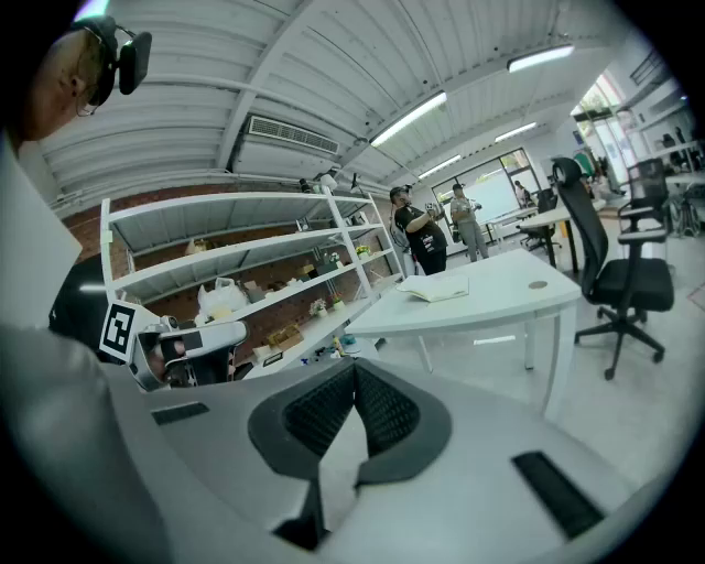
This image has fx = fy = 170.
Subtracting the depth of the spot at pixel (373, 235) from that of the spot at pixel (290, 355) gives -248cm.
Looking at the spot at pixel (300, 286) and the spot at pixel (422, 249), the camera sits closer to the spot at pixel (300, 286).
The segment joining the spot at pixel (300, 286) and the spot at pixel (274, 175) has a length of 179cm.
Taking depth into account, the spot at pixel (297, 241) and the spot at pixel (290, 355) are 98cm apart.
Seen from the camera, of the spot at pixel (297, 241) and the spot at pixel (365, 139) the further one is the spot at pixel (365, 139).
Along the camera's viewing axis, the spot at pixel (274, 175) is 197cm out.
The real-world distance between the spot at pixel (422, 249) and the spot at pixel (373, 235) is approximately 197cm.
